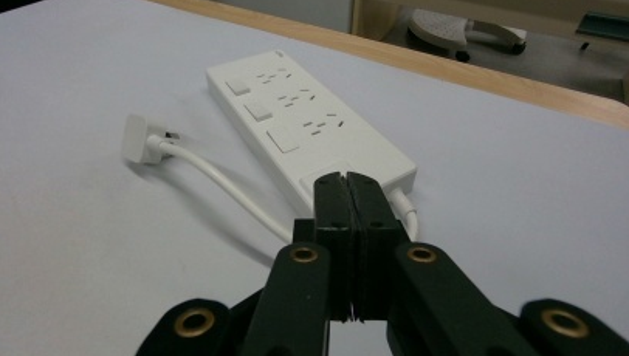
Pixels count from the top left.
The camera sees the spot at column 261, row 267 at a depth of 21.0 cm.
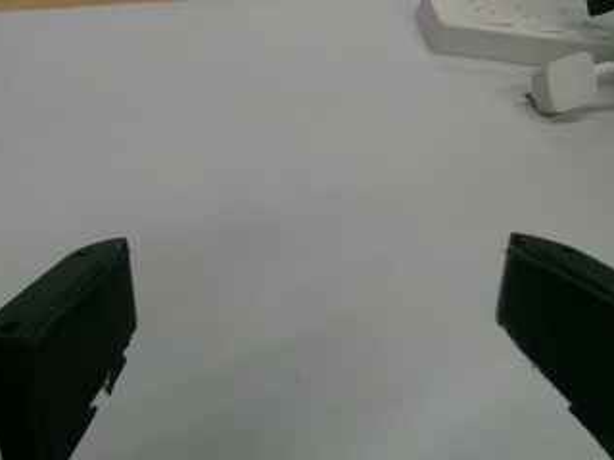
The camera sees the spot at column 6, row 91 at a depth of 24.6 cm.
